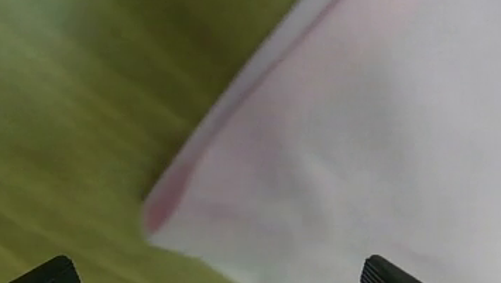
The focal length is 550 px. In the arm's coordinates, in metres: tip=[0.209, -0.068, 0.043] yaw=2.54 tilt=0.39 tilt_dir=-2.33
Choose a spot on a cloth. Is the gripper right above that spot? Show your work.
Cloth: at (462, 113)
Where the gripper would land: (213, 204)
Error right in the image ≈ 0.075 m
Error up in the image ≈ 0.030 m
Image right, in the arm's axes = (cos(yaw), sin(yaw)) = (cos(2.54), sin(2.54)) = (-0.824, 0.566)
Image up, in the arm's axes = (-sin(yaw), cos(yaw)) = (-0.566, -0.824)
Move = error right · image right + error up · image up = 0.075 · (-0.824, 0.566) + 0.030 · (-0.566, -0.824) = (-0.079, 0.018) m
Target = tip + move = (0.209, -0.068) + (-0.079, 0.018) = (0.130, -0.050) m
Distance to move = √((-0.079)² + 0.018²) = 0.081 m
Lined up (within 0.02 m)? 0.081 ≥ 0.02, so no
